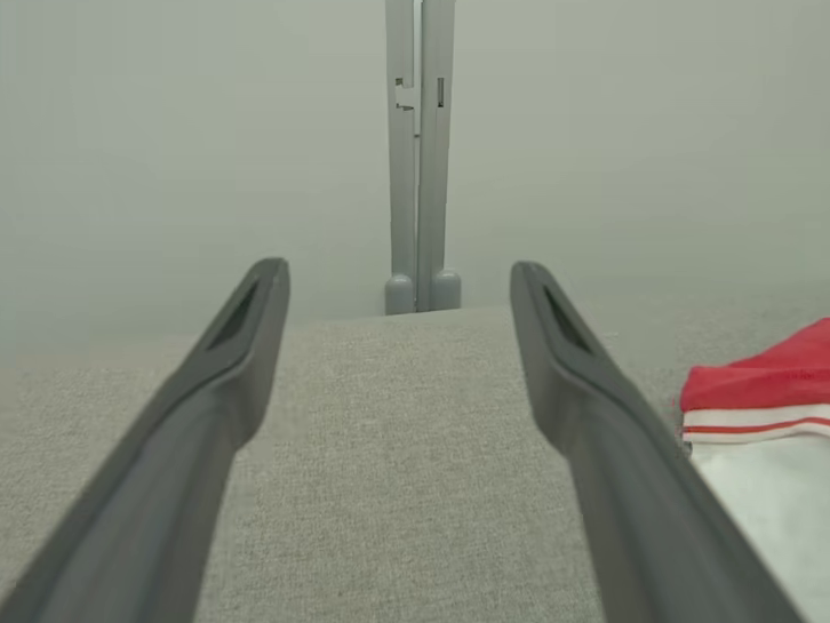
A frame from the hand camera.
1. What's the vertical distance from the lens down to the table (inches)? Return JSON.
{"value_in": 9}
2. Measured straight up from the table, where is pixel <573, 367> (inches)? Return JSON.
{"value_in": 7}
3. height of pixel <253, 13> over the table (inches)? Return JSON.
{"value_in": 8}
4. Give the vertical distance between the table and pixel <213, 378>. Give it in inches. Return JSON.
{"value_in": 7}
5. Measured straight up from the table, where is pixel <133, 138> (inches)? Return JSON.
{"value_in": 4}
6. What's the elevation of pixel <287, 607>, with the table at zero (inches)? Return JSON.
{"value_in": 0}
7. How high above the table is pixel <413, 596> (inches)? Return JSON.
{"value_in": 0}
